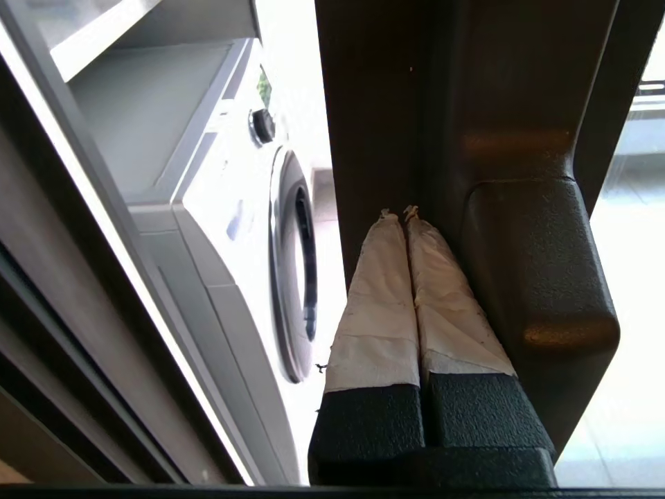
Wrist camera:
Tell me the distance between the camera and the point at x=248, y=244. 665 mm
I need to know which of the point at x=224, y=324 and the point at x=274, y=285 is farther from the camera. The point at x=274, y=285
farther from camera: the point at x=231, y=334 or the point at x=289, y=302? The point at x=289, y=302
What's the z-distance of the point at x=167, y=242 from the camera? 550 mm
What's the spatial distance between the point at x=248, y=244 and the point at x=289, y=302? 190 mm
